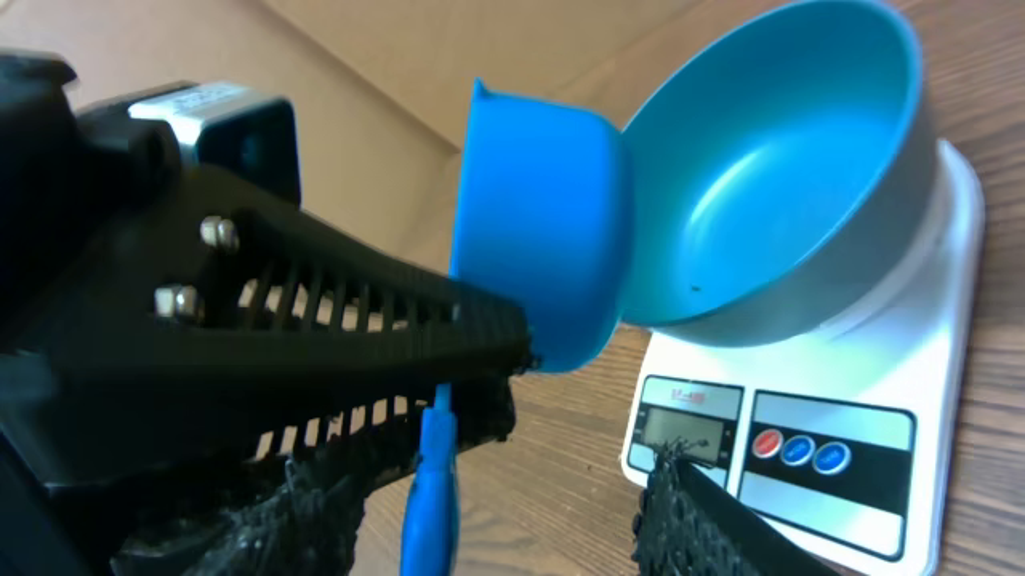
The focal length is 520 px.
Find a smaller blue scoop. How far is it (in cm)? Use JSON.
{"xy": [542, 245], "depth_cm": 11.7}
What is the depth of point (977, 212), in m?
0.217
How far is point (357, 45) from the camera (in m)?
0.814
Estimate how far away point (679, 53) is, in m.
0.508
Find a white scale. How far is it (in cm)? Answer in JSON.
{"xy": [820, 410], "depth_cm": 22.4}
